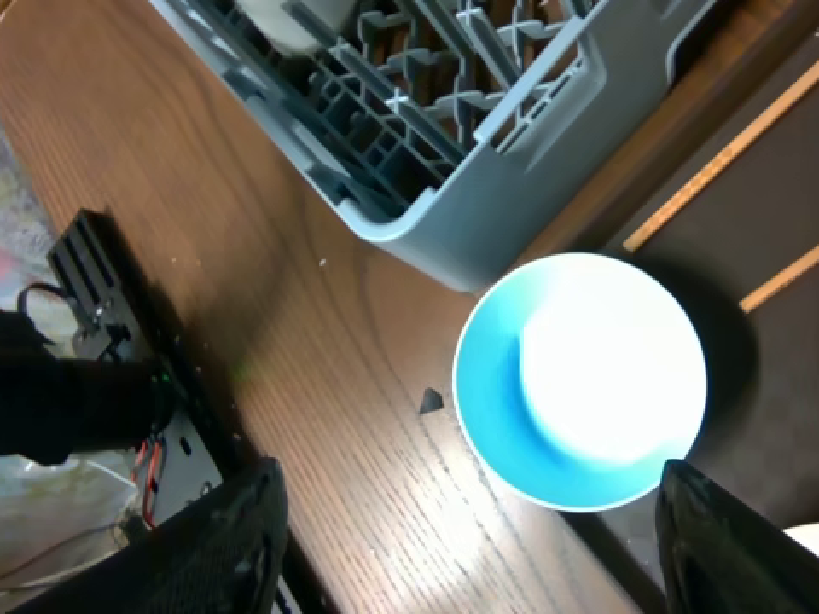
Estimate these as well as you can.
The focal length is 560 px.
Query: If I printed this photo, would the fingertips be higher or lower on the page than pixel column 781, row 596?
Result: higher
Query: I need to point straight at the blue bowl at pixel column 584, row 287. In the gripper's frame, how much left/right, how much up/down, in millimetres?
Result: right by 60, down by 39
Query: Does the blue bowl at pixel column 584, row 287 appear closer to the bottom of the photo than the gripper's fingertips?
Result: no
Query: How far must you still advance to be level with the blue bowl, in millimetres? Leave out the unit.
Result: 191
